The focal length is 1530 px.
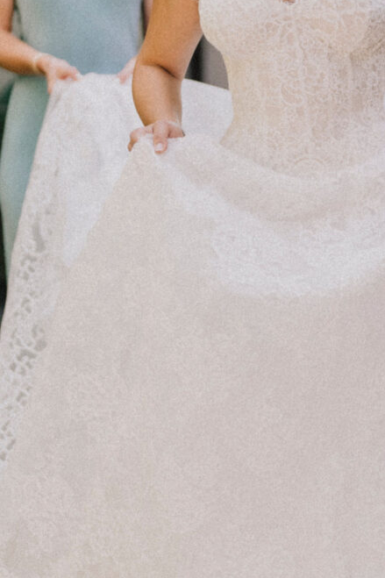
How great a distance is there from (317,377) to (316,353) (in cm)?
4

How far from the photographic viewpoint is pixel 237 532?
2.34 metres

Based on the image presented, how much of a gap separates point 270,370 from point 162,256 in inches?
10.7

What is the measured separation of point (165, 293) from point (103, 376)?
19 centimetres

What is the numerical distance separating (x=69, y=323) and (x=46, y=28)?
5.57 ft

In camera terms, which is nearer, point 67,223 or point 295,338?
point 295,338

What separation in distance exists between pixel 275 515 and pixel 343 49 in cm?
84

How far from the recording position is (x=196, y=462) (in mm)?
2367

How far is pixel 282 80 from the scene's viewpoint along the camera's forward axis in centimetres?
269

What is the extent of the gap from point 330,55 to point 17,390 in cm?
117

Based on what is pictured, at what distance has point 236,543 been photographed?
92.1 inches

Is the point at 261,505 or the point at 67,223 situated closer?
the point at 261,505

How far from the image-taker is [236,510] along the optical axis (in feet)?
7.70

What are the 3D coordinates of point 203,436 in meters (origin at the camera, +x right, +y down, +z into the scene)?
(0.02, 0.23, 2.37)

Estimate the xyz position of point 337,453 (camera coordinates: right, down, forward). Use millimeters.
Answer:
(221, 250, 2334)

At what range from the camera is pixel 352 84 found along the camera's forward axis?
8.89ft

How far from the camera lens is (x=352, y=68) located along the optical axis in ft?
8.88

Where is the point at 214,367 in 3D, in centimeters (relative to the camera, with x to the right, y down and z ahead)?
(3, 12, 238)

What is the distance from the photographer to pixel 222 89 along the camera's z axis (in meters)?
3.41

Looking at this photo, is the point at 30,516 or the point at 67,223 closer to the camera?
the point at 30,516

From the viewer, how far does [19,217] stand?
154 inches
